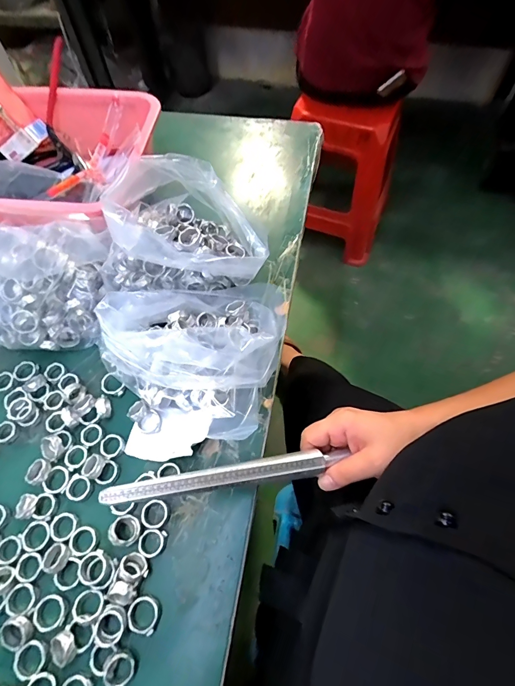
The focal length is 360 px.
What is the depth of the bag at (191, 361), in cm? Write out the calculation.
Edges: (99, 352), (278, 352)
Real size ≈ 17.0 cm
Size in pixels = 278 − 99 = 179 px
Depth = focal length × real size / size in pixels = 360 × 17.0 / 179 = 34.2 cm
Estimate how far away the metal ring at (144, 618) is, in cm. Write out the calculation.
Edges: (145, 595), (145, 636)
Real size ≈ 3.1 cm
Size in pixels = 636 − 595 = 41 px
Depth = focal length × real size / size in pixels = 360 × 3.1 / 41 = 27.2 cm
